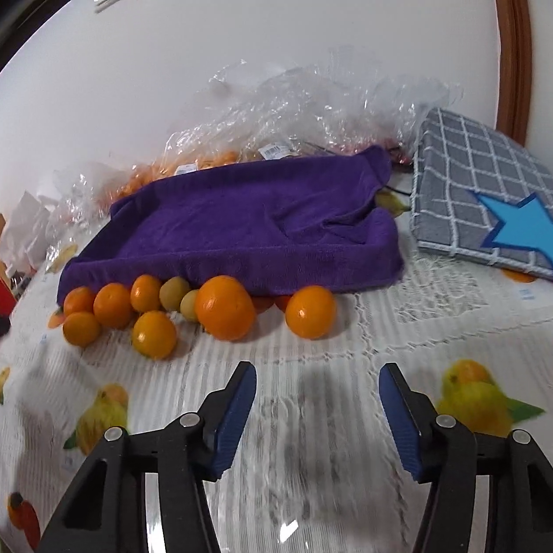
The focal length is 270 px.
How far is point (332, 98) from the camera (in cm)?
32.6
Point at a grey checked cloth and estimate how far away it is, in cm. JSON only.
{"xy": [462, 157], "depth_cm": 28.9}
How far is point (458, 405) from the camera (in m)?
0.132
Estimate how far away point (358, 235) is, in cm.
23.1
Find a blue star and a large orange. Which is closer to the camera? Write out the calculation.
Blue star: at (525, 225), depth ≈ 21.5 cm
Large orange: at (225, 312), depth ≈ 15.9 cm
Compare the depths: 15.9 < 21.5
Closer to the camera: large orange
